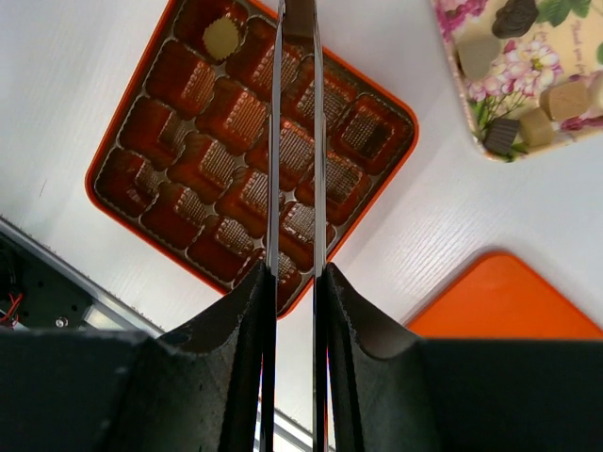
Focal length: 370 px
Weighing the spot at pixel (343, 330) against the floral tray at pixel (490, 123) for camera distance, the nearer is the spot at pixel (343, 330).
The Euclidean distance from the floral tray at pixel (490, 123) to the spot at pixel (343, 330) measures 24.8 centimetres.
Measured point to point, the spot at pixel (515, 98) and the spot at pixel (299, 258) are 19.8 centimetres apart.
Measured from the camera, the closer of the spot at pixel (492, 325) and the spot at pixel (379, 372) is the spot at pixel (379, 372).
